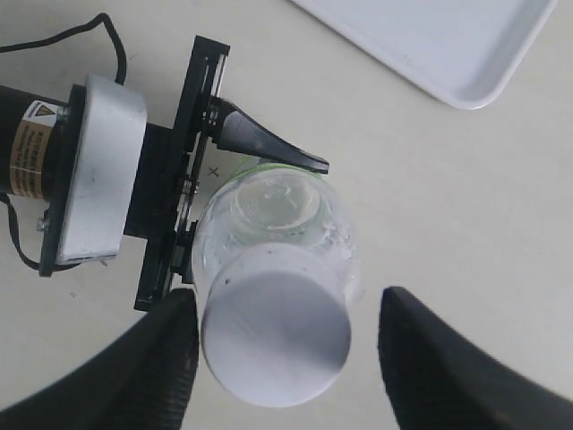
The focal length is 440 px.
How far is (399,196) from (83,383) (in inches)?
12.04

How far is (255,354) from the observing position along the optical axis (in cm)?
10.2

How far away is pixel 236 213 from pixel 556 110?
312 mm

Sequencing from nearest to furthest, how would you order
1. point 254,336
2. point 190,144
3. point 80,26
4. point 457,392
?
point 457,392 < point 254,336 < point 190,144 < point 80,26

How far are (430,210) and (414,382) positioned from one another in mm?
275

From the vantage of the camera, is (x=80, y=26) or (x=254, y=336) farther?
(x=80, y=26)

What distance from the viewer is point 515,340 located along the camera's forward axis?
1.173ft

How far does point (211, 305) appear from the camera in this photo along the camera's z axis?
10.3 centimetres

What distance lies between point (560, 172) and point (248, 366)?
1.151 feet

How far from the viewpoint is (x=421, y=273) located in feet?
1.16

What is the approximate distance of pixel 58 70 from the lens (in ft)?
1.08

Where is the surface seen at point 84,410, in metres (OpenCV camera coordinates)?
(-0.029, 0.031, 0.065)

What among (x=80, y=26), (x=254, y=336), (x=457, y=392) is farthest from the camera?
(x=80, y=26)

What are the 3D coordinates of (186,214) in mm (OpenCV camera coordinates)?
(-58, 10, 261)

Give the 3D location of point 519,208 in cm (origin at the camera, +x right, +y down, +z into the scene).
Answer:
(18.8, 0.8, 35.7)

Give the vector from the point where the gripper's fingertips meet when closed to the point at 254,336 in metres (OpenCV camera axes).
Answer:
(-0.009, -0.002, -0.018)

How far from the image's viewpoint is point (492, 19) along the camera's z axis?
35.4 centimetres

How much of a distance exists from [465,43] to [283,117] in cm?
15.6

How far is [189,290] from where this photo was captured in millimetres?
114

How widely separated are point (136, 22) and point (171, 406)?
309mm

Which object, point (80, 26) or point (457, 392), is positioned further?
point (80, 26)

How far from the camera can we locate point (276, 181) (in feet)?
0.59

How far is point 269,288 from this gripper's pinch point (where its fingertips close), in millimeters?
22

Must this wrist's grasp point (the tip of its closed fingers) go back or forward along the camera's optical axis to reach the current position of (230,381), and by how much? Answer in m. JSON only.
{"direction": "back", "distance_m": 0.018}

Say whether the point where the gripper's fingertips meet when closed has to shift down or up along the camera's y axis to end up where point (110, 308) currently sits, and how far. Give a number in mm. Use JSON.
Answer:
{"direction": "down", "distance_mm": 50}

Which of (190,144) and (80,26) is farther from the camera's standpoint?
(80,26)

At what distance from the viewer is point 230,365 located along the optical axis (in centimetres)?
10.2
